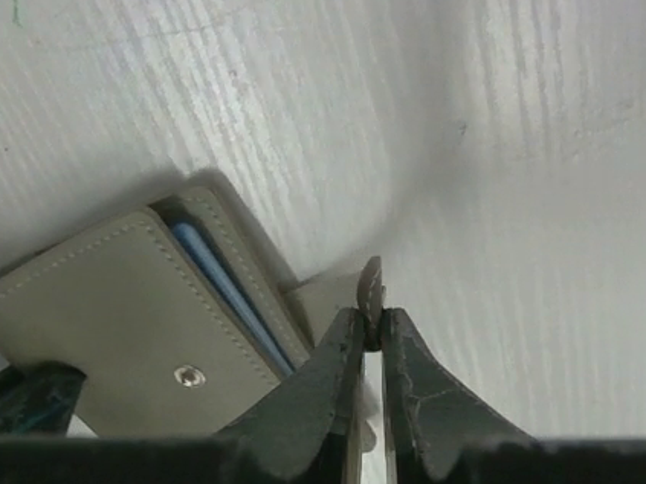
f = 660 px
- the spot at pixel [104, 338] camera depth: 0.198 m
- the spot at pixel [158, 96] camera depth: 0.163 m
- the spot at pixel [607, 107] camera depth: 0.152 m
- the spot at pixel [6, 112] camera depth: 0.169 m
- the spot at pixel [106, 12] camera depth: 0.153 m
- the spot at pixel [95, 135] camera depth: 0.170 m
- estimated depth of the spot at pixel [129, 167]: 0.174 m
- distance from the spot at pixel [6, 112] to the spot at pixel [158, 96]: 0.039 m
